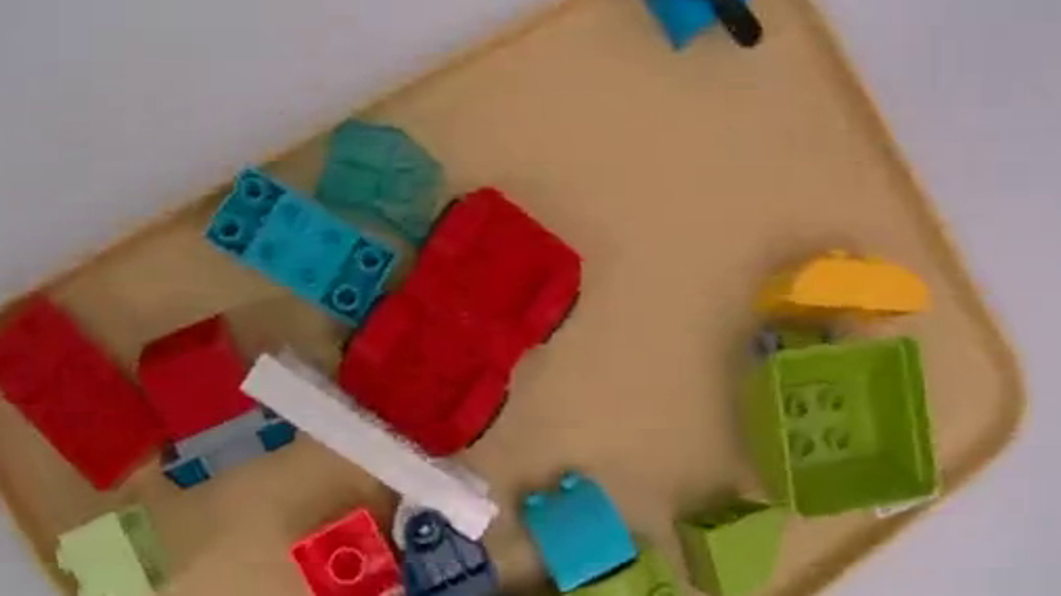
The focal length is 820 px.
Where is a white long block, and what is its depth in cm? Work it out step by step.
Position in the image: (365, 440)
Edge pixels: (251, 367), (490, 522)
Span in pixels = √((490 - 251)² + (522 - 367)²) = 285 px
Actual span ≈ 9.9 cm
Depth = focal length × actual span / span in pixels = 820 × 9.9 / 285 = 28.5 cm
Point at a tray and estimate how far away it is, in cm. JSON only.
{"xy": [664, 172], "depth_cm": 35.3}
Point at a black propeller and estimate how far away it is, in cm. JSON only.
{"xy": [725, 1], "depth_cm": 33.4}
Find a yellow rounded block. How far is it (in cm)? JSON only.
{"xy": [846, 287], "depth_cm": 33.3}
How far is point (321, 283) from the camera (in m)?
0.306
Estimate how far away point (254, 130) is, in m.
0.324
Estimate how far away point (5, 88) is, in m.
0.309
